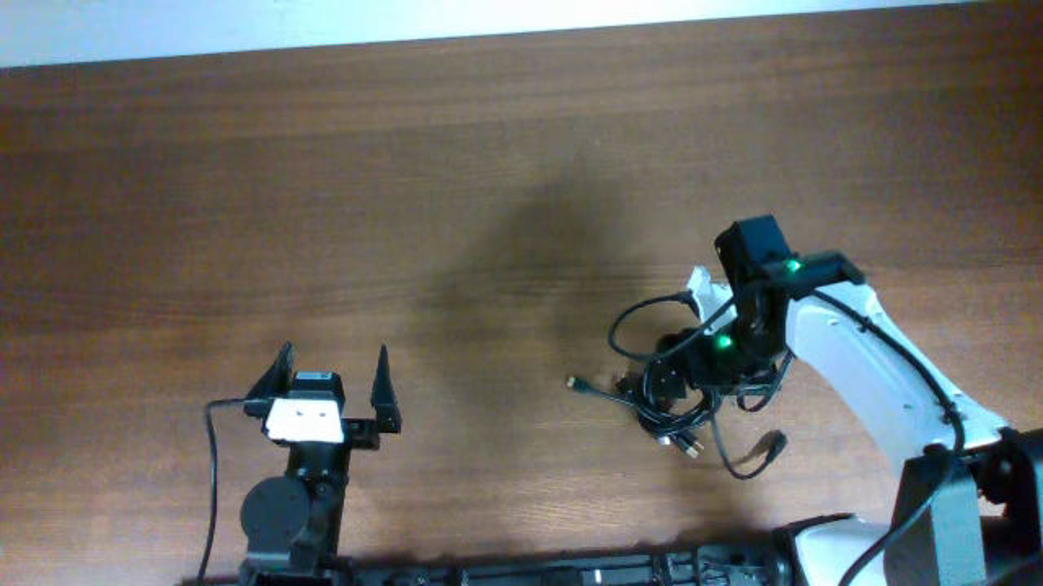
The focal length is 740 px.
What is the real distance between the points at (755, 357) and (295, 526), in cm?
43.7
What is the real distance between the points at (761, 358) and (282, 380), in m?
0.476
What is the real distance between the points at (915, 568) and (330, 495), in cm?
47.4
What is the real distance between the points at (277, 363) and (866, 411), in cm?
53.1
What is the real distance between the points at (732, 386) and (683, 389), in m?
0.049
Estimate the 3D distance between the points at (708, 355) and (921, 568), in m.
0.334
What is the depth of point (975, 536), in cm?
42.5
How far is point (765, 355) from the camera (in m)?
0.698
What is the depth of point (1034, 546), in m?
0.446
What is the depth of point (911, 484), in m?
0.436
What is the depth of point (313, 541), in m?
0.633
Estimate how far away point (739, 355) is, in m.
0.719
